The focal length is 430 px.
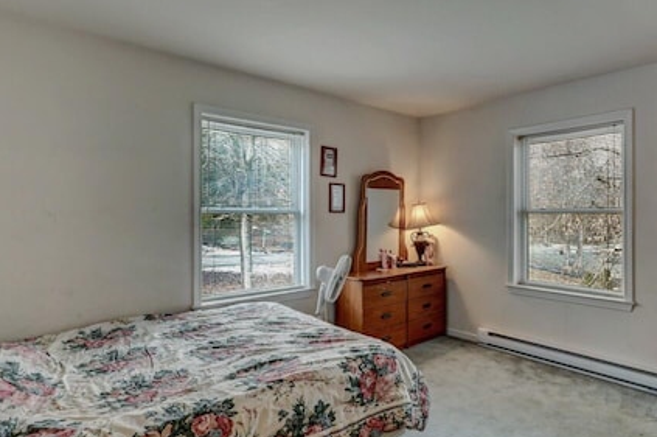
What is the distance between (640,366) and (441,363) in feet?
4.90

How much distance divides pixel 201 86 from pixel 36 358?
6.48 ft

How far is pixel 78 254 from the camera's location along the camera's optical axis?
2.84m

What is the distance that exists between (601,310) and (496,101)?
207cm

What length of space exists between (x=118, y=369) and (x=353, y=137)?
2.78 m

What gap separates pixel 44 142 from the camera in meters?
2.74

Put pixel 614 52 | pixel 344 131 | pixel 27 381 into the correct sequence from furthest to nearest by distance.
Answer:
pixel 344 131 → pixel 614 52 → pixel 27 381

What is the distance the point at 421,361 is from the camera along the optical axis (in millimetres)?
3665

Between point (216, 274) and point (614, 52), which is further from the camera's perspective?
point (216, 274)

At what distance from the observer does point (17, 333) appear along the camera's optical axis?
2695mm

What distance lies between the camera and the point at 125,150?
299 cm

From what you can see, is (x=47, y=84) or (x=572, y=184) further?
(x=572, y=184)

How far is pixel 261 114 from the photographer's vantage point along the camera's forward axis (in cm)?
356

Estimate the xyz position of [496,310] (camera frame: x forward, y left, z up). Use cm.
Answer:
(393, -161, -87)

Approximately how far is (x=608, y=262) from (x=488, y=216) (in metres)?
1.12

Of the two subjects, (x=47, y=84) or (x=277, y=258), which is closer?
(x=47, y=84)

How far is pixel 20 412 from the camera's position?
1691mm

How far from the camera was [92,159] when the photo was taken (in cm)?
288

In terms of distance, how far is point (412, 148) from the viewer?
4677 millimetres

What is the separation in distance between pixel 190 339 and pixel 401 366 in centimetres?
119

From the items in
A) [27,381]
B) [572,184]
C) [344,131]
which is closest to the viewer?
[27,381]

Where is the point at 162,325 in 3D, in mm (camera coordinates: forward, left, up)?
(2795, 990, -655)

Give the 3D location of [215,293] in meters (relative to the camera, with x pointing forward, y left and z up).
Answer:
(3.45, 0.84, -0.57)
